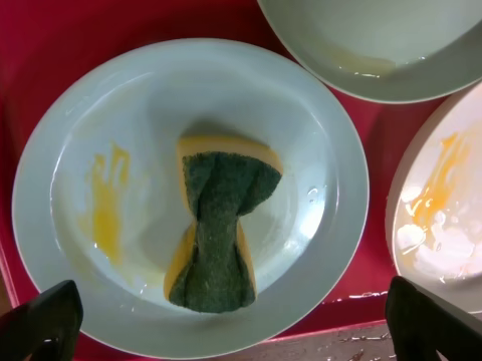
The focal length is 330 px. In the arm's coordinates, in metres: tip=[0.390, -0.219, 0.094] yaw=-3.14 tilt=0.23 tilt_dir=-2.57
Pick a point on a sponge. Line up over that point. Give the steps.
Sponge: at (229, 166)
Spot straight below the gripper: (207, 206)
Error right in the picture ≈ 0.011 m
Error up in the picture ≈ 0.020 m
Picture right, in the arm's axes = (cos(yaw), sin(yaw)) = (cos(-3.14), sin(-3.14)) = (-1.000, -0.002)
Picture up, in the arm's axes = (-sin(yaw), cos(yaw)) = (0.002, -1.000)
Move = error right × picture right + error up × picture up = 0.011 × (-1.000, -0.002) + 0.020 × (0.002, -1.000) = (-0.011, -0.020) m
Goal = tip + move = (0.390, -0.219) + (-0.011, -0.020) = (0.379, -0.239) m
Length of the move = √((-0.011)² + (-0.020)²) = 0.023 m
Lined up before moving (within 0.02 m)? 0.023 ≥ 0.02, so no
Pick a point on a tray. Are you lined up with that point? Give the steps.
Tray: at (15, 48)
Spot straight below the gripper: (207, 206)
Error right in the picture ≈ -0.083 m
Error up in the picture ≈ 0.071 m
Picture right, in the arm's axes = (cos(yaw), sin(yaw)) = (cos(-3.14), sin(-3.14)) = (-1.000, -0.002)
Picture up, in the arm's axes = (-sin(yaw), cos(yaw)) = (0.002, -1.000)
Move = error right × picture right + error up × picture up = -0.083 × (-1.000, -0.002) + 0.071 × (0.002, -1.000) = (0.083, -0.071) m
Goal = tip + move = (0.390, -0.219) + (0.083, -0.071) = (0.473, -0.290) m
Length of the move = √(0.083² + (-0.071)²) = 0.109 m
Lined up (within 0.02 m)? 0.109 ≥ 0.02, so no
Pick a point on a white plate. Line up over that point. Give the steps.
White plate: at (200, 85)
Spot straight below the gripper: (207, 206)
Error right in the picture ≈ 0.000 m
Error up in the picture ≈ 0.055 m
Picture right, in the arm's axes = (cos(yaw), sin(yaw)) = (cos(-3.14), sin(-3.14)) = (-1.000, -0.002)
Picture up, in the arm's axes = (-sin(yaw), cos(yaw)) = (0.002, -1.000)
Move = error right × picture right + error up × picture up = 0.000 × (-1.000, -0.002) + 0.055 × (0.002, -1.000) = (0.000, -0.055) m
Goal = tip + move = (0.390, -0.219) + (0.000, -0.055) = (0.390, -0.274) m
Length of the move = √(0.000² + (-0.055)²) = 0.055 m
Lined up before moving (within 0.02 m)? 0.055 ≥ 0.02, so no
